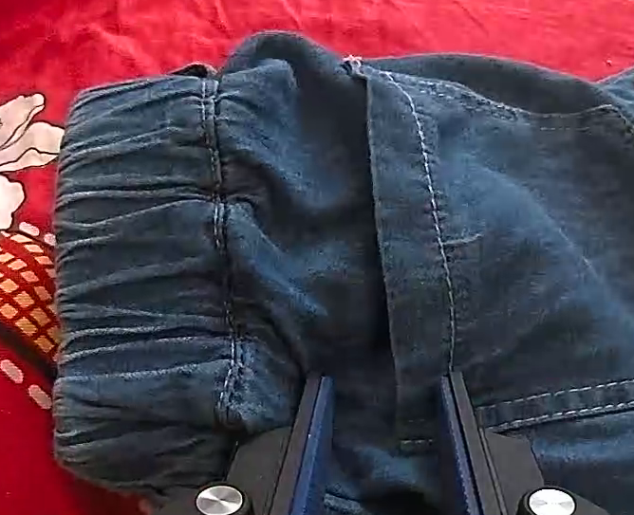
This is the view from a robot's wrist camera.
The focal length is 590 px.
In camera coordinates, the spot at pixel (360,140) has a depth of 0.133m.
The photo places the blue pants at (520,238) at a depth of 0.126m.
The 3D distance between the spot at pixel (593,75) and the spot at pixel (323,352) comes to 0.195m.
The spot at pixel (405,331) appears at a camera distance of 0.112m.
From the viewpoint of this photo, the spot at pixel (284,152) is 0.125m away.
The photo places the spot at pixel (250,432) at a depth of 0.098m.
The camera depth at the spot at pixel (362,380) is 0.114m.
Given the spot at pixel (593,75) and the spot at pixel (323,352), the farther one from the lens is the spot at pixel (593,75).
